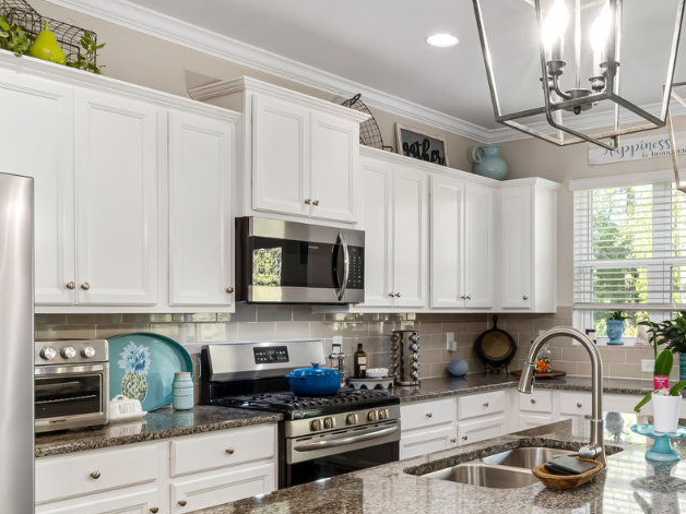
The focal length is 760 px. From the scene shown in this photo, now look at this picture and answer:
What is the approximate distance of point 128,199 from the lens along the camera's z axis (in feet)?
10.8

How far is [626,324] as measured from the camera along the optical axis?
4751mm

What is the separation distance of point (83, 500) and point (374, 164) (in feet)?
7.63

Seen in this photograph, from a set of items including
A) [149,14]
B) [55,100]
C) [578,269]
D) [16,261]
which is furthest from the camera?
[578,269]

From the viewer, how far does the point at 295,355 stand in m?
4.21

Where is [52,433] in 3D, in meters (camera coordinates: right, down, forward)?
(-1.00, 0.64, 2.92)

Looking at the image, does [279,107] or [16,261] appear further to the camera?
[279,107]

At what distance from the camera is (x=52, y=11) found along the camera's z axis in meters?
3.46

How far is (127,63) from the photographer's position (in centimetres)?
367

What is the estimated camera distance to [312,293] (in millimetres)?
3870

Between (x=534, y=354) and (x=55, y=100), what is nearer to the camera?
(x=534, y=354)

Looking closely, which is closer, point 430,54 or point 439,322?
point 430,54

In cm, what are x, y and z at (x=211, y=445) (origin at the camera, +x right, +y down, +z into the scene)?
(-50, 75, 314)

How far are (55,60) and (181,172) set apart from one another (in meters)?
0.61

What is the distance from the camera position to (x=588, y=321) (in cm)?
499

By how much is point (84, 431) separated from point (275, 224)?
4.11 ft

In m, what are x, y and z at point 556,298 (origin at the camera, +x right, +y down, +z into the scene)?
(1.48, 0.29, 5.13)

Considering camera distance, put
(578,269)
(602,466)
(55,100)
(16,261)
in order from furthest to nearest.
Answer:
1. (578,269)
2. (55,100)
3. (16,261)
4. (602,466)

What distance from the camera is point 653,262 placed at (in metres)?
4.68

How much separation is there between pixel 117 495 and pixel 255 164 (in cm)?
154

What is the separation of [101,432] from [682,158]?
11.5ft

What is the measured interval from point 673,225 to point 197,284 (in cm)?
294

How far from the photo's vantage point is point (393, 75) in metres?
4.35
